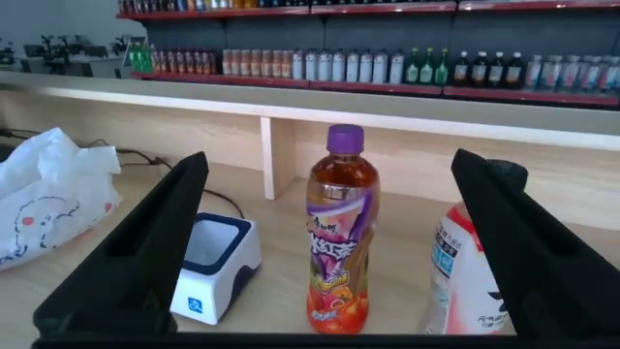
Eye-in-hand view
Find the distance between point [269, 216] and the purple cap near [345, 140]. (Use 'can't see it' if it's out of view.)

About 328mm.

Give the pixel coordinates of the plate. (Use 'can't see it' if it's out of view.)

can't see it

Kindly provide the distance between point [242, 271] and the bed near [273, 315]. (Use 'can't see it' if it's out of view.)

can't see it

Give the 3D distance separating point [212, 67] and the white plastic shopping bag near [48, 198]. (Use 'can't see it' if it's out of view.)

About 1975mm, straight-line.

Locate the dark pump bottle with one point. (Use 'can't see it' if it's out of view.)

can't see it

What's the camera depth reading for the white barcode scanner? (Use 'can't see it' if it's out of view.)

Depth: 342mm.

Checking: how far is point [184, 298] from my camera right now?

Maybe 333mm.

